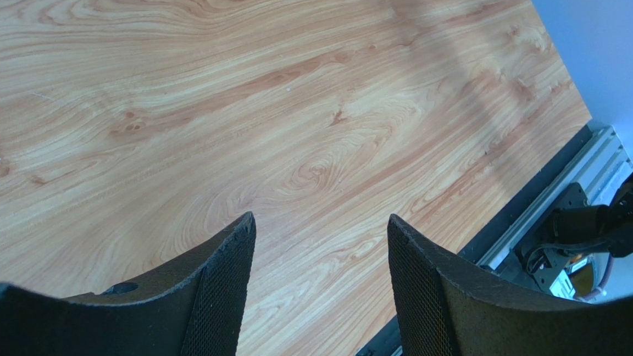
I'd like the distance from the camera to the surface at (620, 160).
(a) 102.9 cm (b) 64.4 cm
b
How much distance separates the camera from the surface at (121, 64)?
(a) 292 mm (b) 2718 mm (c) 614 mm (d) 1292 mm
a
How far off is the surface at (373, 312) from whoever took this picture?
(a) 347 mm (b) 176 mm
a
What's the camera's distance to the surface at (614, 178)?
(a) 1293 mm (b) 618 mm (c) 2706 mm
b
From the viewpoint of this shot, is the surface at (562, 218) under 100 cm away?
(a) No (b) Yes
b
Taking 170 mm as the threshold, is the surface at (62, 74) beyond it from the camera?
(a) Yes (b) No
a
